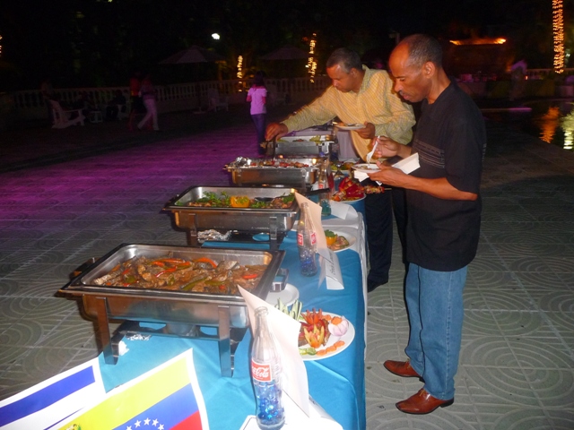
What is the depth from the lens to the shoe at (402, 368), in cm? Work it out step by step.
Opposite edges: (383, 363), (420, 377)
Actual size parallel to the image plane ≈ 20.5 cm
Size in pixels = √((420 − 383)² + (377 − 363)²) = 40 px
Focal length ≈ 460 px
Distance = focal length × actual size / size in pixels = 460 × 20.5 / 40 = 235.8 cm
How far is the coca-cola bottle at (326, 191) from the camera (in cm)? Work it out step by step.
Opposite edges: (325, 159), (327, 216)
Actual size parallel to the image plane ≈ 31.6 cm
Size in pixels = √((327 − 325)² + (216 − 159)²) = 57 px
Distance = focal length × actual size / size in pixels = 460 × 31.6 / 57 = 255.0 cm
